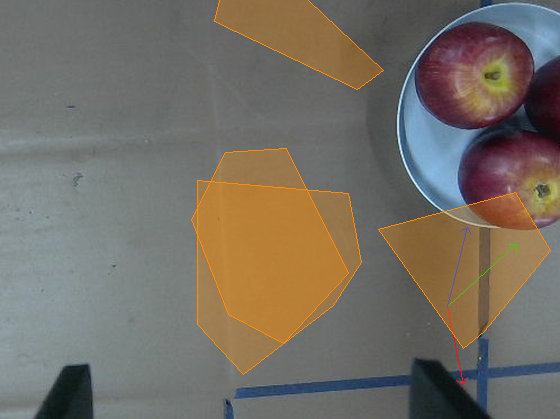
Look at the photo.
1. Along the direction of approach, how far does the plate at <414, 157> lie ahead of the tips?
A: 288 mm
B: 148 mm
A
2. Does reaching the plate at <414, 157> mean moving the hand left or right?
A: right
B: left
A
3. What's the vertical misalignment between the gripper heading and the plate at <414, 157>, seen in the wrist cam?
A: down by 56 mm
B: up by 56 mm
B
